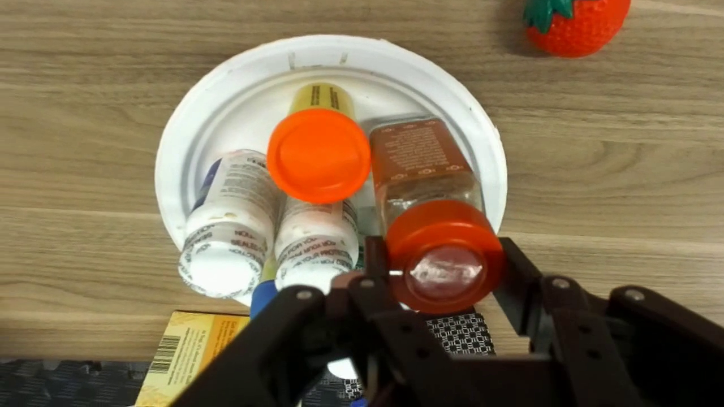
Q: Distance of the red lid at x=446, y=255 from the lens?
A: around 14.3 cm
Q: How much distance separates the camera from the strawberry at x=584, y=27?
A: around 18.4 cm
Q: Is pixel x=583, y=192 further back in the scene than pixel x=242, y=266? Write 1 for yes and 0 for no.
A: 1
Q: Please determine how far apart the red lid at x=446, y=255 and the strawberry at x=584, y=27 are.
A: around 12.5 cm
